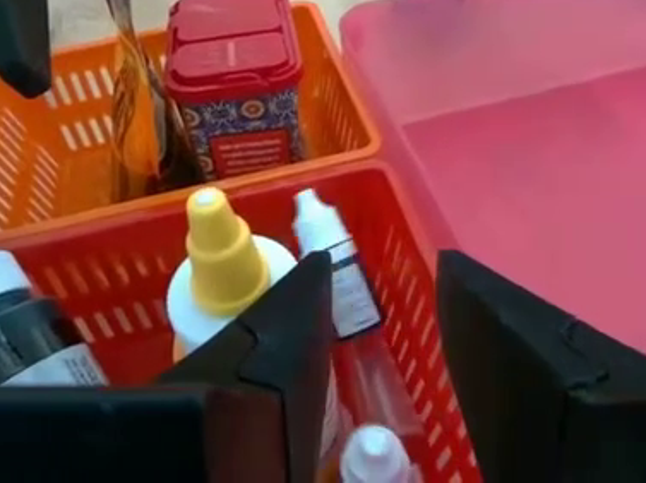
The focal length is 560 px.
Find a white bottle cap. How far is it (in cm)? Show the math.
Pixel: (372, 456)
Edges: (343, 453), (405, 453)
Apparent size = 405 - 343 = 62 px
Real size: about 1.4 cm
Distance = focal length * real size / apparent size = 560 * 1.4 / 62 = 12.6 cm
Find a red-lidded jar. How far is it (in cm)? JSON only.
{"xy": [232, 72], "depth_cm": 18.4}
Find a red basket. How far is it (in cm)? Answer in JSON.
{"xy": [122, 297], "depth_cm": 18.8}
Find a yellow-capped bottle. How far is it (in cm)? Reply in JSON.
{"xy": [218, 269], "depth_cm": 9.4}
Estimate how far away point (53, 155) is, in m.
0.266
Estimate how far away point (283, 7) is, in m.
0.210
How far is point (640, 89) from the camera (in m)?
0.287
